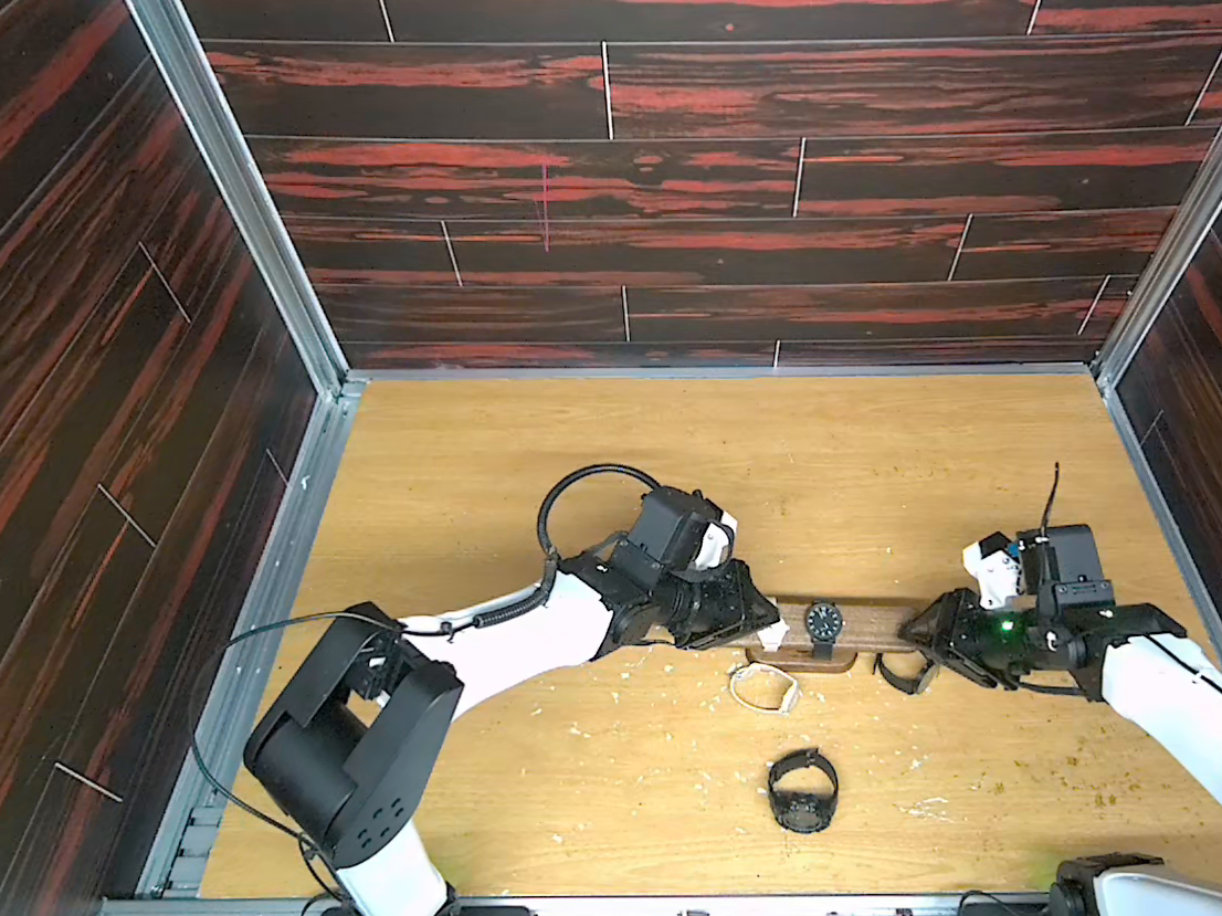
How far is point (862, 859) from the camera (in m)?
0.808
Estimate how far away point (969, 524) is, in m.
1.062
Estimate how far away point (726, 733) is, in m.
0.885
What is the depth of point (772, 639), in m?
0.856
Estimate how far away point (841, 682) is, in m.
0.915
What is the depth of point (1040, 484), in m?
1.092
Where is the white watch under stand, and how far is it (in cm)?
(791, 699), 88.0 cm
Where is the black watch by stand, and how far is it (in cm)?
(880, 664), 92.4 cm
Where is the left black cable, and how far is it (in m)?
(573, 470), 0.865 m
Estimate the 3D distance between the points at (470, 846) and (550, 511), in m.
0.347
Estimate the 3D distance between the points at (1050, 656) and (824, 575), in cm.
38.5
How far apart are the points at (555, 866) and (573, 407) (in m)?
0.617
